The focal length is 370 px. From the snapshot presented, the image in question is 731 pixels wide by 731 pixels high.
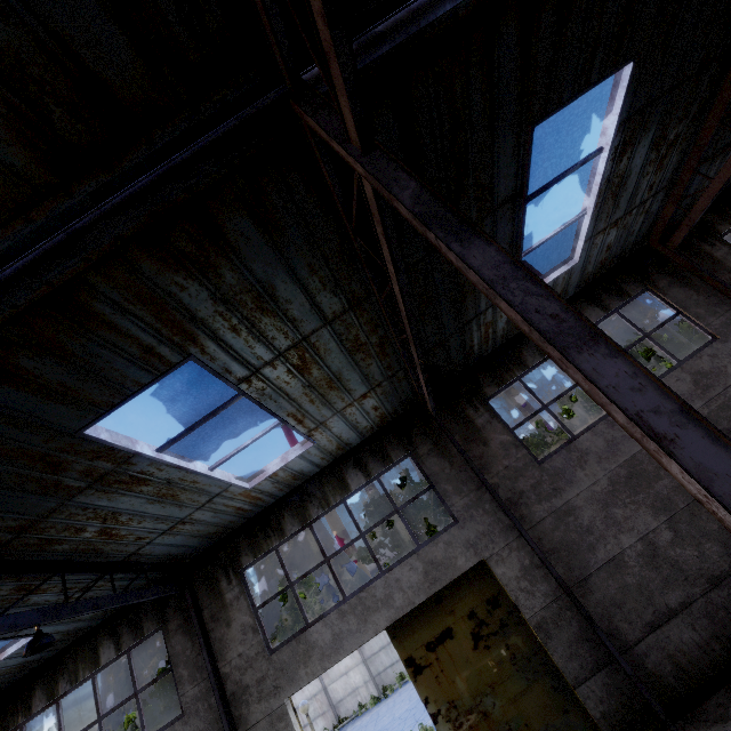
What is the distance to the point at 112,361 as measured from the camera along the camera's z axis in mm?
4746

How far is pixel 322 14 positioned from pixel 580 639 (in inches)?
415

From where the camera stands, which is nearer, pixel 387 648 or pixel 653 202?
pixel 653 202

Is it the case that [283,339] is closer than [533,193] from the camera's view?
Yes

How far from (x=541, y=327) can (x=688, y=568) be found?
360 inches

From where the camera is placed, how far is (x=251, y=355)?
5.91 m

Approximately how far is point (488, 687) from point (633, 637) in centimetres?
313

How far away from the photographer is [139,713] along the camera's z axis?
902 cm

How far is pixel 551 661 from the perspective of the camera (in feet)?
25.1

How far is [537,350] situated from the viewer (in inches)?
399

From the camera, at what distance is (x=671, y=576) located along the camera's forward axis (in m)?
7.61

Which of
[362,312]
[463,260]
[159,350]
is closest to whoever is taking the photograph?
[463,260]

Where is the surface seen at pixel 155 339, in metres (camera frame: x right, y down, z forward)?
(-2.78, -0.34, 4.84)

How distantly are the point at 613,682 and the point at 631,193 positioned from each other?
403 inches

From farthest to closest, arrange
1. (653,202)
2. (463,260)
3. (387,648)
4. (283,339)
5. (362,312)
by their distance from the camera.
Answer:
1. (387,648)
2. (653,202)
3. (362,312)
4. (283,339)
5. (463,260)

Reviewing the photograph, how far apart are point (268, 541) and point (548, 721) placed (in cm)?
717

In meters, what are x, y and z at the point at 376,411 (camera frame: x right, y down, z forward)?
(0.28, 1.20, 9.50)

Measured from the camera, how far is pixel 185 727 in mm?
8617

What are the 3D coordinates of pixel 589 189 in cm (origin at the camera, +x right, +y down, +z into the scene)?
(465, -366, 758)

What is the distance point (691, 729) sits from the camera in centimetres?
647

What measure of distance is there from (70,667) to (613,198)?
17.9m

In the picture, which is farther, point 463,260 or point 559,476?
point 559,476

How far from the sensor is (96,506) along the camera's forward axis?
6.59 metres
